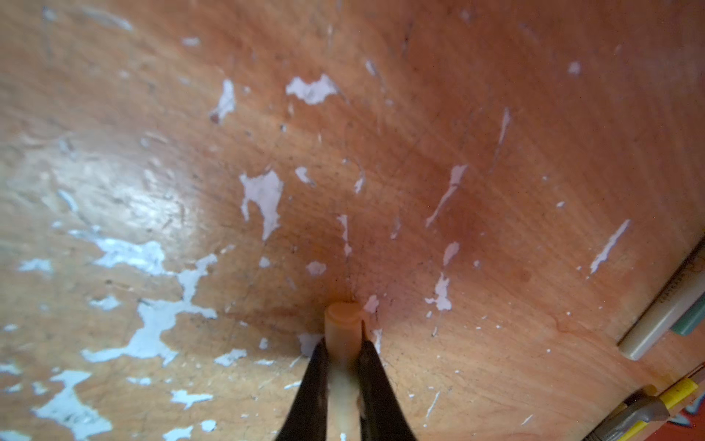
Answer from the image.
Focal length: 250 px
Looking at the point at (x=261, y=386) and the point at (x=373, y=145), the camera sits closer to the point at (x=373, y=145).
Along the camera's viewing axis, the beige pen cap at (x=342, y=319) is 0.082 m out.
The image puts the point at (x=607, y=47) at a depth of 0.077 m.
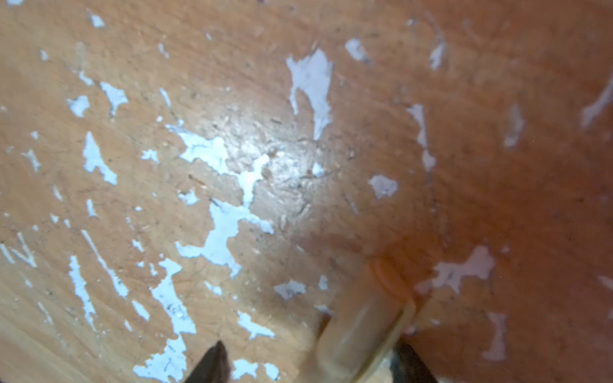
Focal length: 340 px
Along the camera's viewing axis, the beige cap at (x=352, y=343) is 0.093 m out.
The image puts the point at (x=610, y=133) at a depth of 0.062 m.
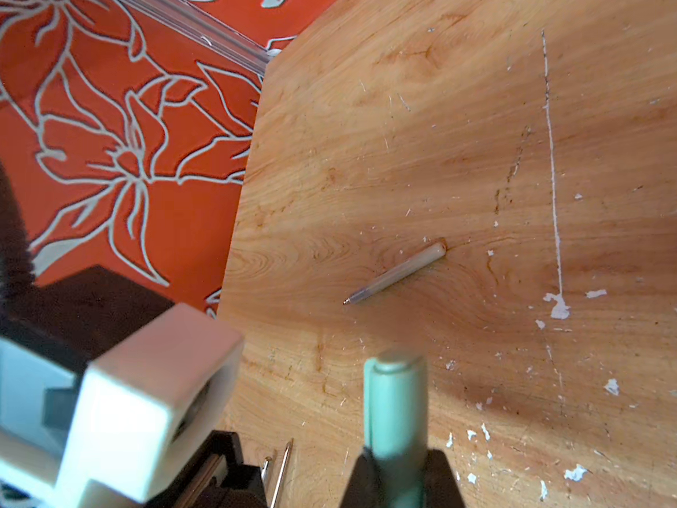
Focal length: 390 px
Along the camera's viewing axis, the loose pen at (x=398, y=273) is 0.306 m out.
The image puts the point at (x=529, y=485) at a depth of 0.195 m.
